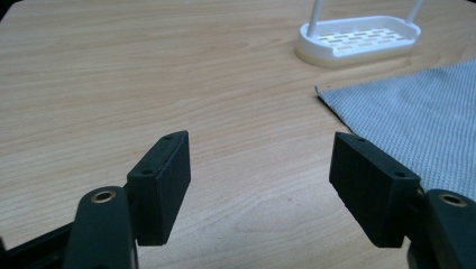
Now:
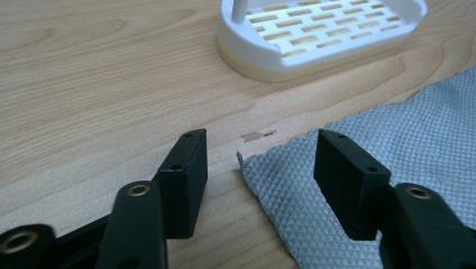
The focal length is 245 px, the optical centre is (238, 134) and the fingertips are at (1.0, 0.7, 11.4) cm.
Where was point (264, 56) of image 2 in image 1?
[324, 51]
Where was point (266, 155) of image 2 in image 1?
[328, 91]
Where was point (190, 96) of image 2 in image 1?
[284, 71]
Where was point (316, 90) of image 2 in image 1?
[353, 71]
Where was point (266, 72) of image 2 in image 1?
[324, 60]
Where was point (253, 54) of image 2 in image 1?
[317, 50]
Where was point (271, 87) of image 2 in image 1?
[327, 69]
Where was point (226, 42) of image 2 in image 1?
[302, 47]
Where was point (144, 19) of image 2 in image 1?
[255, 42]
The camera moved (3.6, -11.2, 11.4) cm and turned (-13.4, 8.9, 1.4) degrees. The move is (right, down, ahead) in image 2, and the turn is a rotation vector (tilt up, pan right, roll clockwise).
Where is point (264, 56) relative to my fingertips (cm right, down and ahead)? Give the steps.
Same point in image 1: (324, 51)
Lens distortion: small
With the camera's turn undone = (324, 51) rotated by (13.4, -8.9, -1.4) degrees = (287, -16)
Disparity in y = -16 − 56 = -72 px
Pixels from centre = -16 − 134 = -150 px
Depth = (focal length × move down − pixels from centre × move ahead) ÷ disparity = (245 × (-11.2) − (-150) × 11.4) ÷ (-72) = (-2744 − (-1710)) ÷ (-72) = -1034 ÷ (-72) = 14.4 cm
Right of the camera = (x − centre x) × depth ÷ focal length = (264 − 238) × 14.4 ÷ 245 = 1.5 cm
Down from the camera = (y − centre y) × depth ÷ focal length = (56 − 134) × 14.4 ÷ 245 = -4.6 cm
From the fingertips = (right, down, depth) − fingertips = (1.5, -4.6, 14.4) − (1.0, 0.7, 11.4) = (0.5, -5.3, 3.0) cm
Between the fingers? no
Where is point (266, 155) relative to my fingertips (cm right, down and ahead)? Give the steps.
Same point in image 1: (328, 91)
Lens distortion: small
With the camera's turn undone = (328, 91) rotated by (13.4, -8.9, -1.4) degrees = (290, 30)
Disparity in y = 30 − 155 = -125 px
Pixels from centre = 30 − 134 = -104 px
Depth = (focal length × move down − pixels from centre × move ahead) ÷ disparity = (245 × (-11.2) − (-104) × 11.4) ÷ (-125) = (-2744 − (-1185.6)) ÷ (-125) = -1558.4 ÷ (-125) = 12.5 cm
Right of the camera = (x − centre x) × depth ÷ focal length = (266 − 238) × 12.5 ÷ 245 = 1.4 cm
Down from the camera = (y − centre y) × depth ÷ focal length = (155 − 134) × 12.5 ÷ 245 = 1.1 cm
From the fingertips = (right, down, depth) − fingertips = (1.4, 1.1, 12.5) − (1.0, 0.7, 11.4) = (0.4, 0.4, 1.1) cm
Between the fingers? maybe
